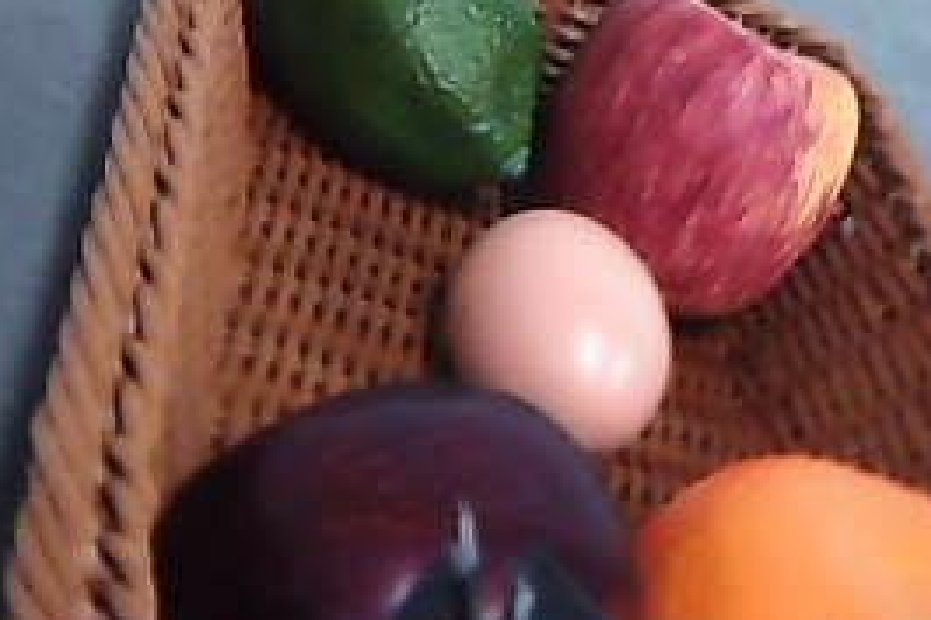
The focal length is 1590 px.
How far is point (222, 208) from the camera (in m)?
0.308
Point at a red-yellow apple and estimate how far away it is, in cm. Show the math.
Position in the image: (698, 141)
Edge pixels: (554, 88), (822, 226)
Size in pixels = sqrt((822 - 554)^2 + (226 - 88)^2) = 301 px
True size: about 6.9 cm
Distance = focal length * true size / size in pixels = 1590 * 6.9 / 301 = 36.4 cm
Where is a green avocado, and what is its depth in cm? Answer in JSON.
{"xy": [393, 29], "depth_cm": 34.8}
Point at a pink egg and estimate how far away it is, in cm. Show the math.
Position in the image: (558, 324)
Edge pixels: (459, 260), (669, 380)
Size in pixels = sqrt((669 - 459)^2 + (380 - 260)^2) = 242 px
True size: about 4.8 cm
Distance = focal length * true size / size in pixels = 1590 * 4.8 / 242 = 31.5 cm
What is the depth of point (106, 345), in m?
0.208
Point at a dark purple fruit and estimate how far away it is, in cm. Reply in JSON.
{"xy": [358, 537], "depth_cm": 20.1}
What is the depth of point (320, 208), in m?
0.355
